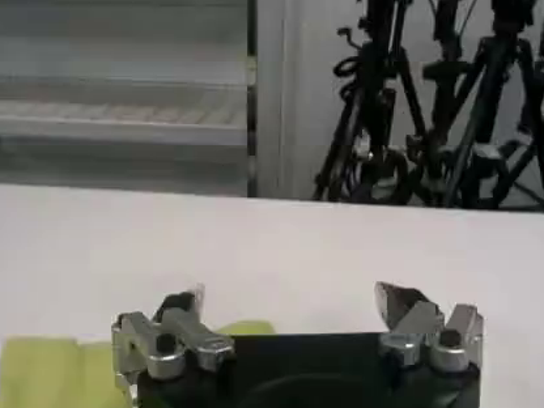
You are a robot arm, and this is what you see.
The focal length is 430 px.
- the surface at [75, 237] depth estimate (m): 0.371
- est. distance the surface at [128, 190] to the surface at [514, 297] (m): 1.219
- depth reading for the surface at [130, 217] (m): 0.402
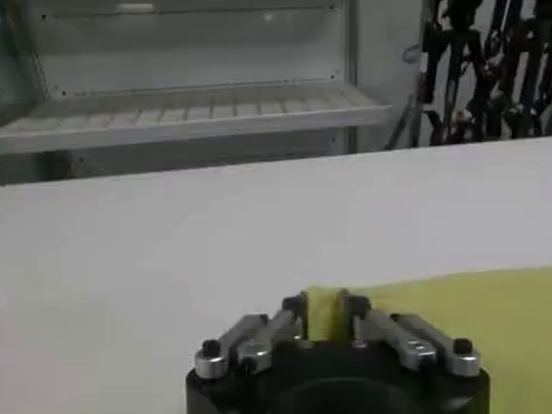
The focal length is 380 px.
- the surface at [157, 153] depth estimate (m): 1.224
- est. distance the surface at [57, 83] to the surface at [229, 315] (m): 1.153
- depth reading for the surface at [44, 54] (m): 1.095
